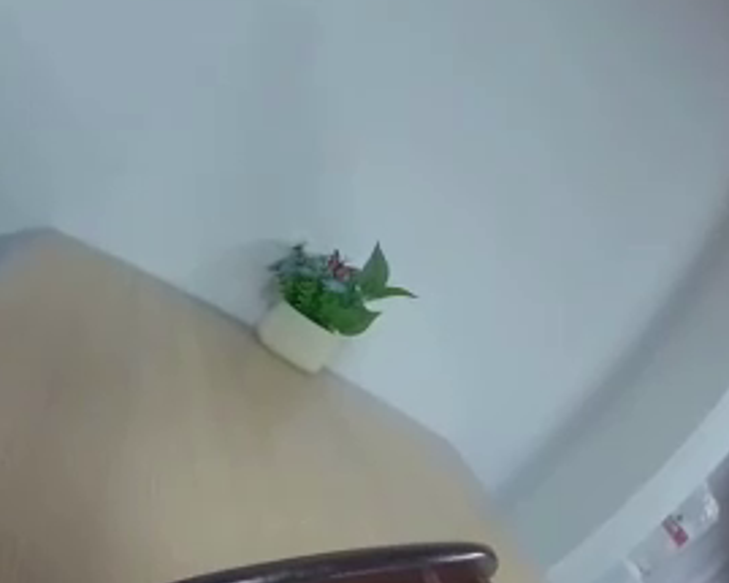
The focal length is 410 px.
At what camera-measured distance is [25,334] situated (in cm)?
24.9

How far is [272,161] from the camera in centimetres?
64.9

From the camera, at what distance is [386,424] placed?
755 millimetres

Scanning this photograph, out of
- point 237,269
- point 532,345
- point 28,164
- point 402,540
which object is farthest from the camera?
point 532,345

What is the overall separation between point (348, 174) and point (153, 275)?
0.352 m

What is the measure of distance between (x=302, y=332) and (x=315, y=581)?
0.580 m

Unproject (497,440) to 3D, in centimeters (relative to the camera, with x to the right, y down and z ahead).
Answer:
(37.7, 37.5, 112.2)

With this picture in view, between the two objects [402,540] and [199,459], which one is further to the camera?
[402,540]

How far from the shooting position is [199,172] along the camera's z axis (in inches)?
23.84

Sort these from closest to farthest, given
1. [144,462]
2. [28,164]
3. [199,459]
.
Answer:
[144,462] → [199,459] → [28,164]

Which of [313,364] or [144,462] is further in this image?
[313,364]

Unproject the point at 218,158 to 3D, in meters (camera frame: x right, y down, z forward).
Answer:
(-0.203, -0.208, 0.612)

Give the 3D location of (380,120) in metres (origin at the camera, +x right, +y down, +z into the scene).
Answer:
(0.035, -0.269, 0.701)

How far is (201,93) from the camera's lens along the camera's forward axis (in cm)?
57.4

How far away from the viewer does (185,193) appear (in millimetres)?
605

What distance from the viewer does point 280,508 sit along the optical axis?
28.9 cm

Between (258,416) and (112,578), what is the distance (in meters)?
0.280

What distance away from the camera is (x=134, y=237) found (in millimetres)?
586

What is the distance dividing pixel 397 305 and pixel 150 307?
482 millimetres

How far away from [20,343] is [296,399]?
0.364 meters

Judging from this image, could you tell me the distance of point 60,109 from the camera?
1.599ft

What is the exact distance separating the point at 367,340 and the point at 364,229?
8.55 inches

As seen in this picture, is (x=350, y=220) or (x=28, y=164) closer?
(x=28, y=164)
